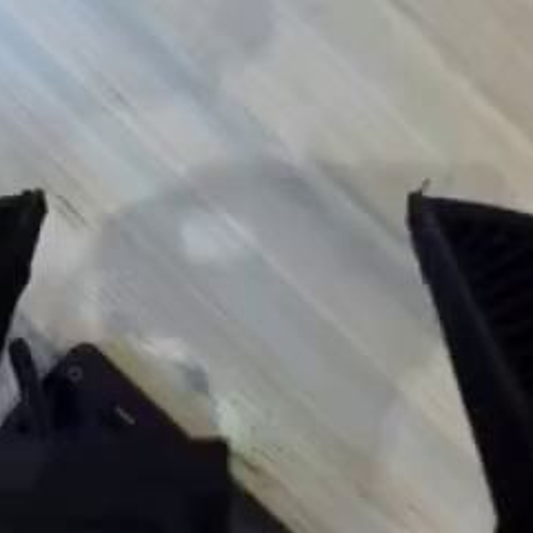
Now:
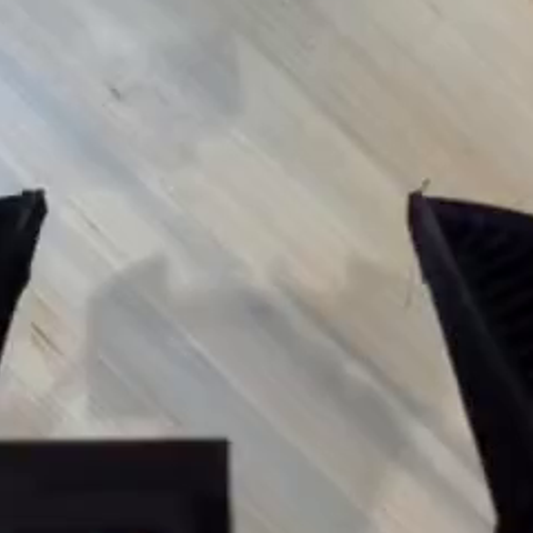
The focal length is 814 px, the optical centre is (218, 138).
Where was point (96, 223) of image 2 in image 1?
[122, 92]
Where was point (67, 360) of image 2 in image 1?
[95, 234]
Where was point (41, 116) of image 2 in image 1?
out of view
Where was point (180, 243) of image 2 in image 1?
[212, 115]
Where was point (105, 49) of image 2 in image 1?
out of view
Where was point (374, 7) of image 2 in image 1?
out of view
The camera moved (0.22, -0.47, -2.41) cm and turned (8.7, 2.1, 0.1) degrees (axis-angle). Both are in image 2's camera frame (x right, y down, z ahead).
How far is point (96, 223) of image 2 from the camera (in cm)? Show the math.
Same point in image 1: (122, 92)
Lens distortion: small
With the camera's turn undone = (122, 92) rotated by (-8.7, -2.1, -0.1) degrees = (91, 216)
Shift in y = 216 - 223 = -7 px, too small to triangulate
Estimated depth ≈ 45.7 cm
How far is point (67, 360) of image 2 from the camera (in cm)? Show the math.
Same point in image 1: (95, 234)
Lens distortion: small
With the camera's turn undone = (95, 234) rotated by (-8.7, -2.1, -0.1) degrees = (60, 364)
Shift in x = 60 - 67 = -7 px, too small to triangulate
Estimated depth ≈ 44.8 cm
